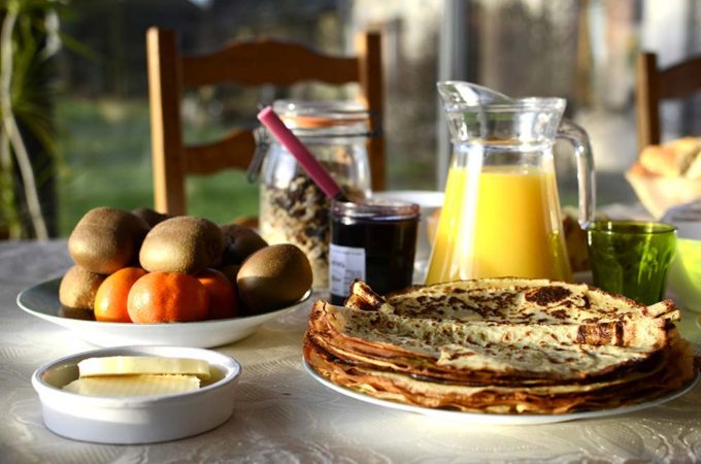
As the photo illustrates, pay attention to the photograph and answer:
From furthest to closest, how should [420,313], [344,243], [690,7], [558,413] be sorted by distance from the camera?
[690,7]
[344,243]
[420,313]
[558,413]

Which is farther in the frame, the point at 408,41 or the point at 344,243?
the point at 408,41

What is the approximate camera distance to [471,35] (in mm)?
3594

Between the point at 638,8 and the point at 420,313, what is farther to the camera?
the point at 638,8

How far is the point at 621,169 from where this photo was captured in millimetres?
3877

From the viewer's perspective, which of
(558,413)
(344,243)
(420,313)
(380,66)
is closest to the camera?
(558,413)

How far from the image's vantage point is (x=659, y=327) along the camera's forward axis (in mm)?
644

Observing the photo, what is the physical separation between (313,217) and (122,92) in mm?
3187

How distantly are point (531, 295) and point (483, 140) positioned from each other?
25cm

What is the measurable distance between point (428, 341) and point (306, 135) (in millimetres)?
553

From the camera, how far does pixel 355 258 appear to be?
96cm

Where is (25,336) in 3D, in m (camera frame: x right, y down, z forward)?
(-0.33, 0.11, 0.88)

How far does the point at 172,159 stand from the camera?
1593 millimetres

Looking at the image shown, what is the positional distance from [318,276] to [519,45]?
2831 mm

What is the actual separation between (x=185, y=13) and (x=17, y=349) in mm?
3352

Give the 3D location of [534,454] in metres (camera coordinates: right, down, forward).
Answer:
(0.12, 0.15, 0.57)

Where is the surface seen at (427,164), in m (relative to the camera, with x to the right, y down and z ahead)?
(0.36, -0.31, 4.05)

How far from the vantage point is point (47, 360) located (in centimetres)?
80

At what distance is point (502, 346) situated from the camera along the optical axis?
2.11 feet

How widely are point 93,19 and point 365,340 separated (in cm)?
372

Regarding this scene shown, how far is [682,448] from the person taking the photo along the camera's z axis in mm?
592

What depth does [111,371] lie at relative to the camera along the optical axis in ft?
2.01

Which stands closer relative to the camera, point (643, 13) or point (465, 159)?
point (465, 159)
